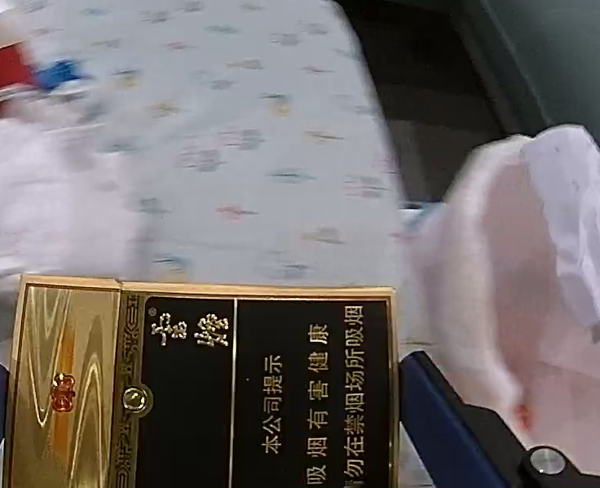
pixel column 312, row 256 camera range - 26.5 cm.
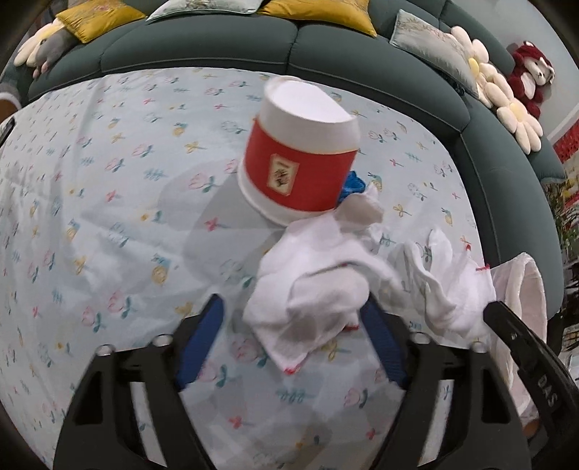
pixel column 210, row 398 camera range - 10.4 cm.
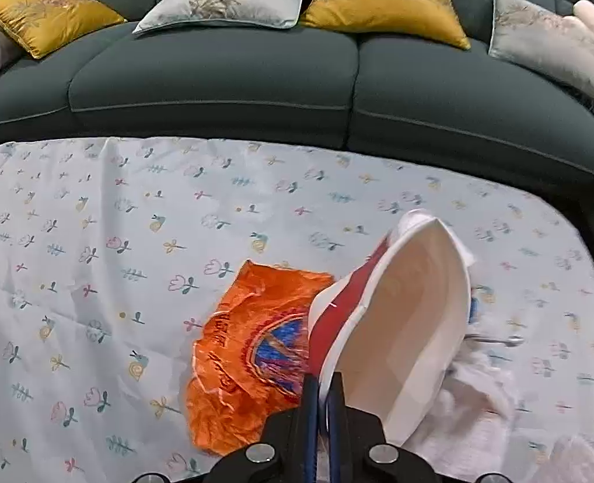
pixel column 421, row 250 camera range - 11.4 cm.
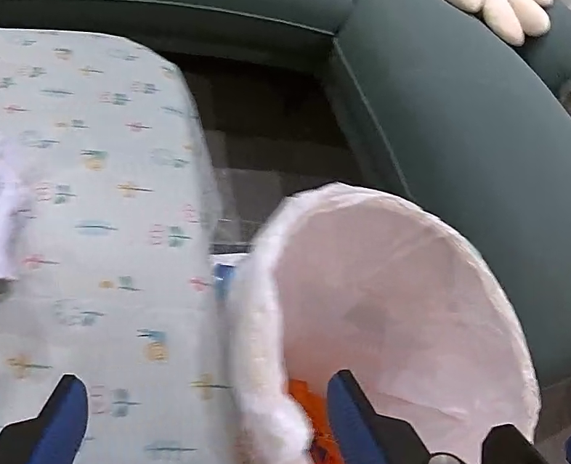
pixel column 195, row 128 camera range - 35.8 cm.
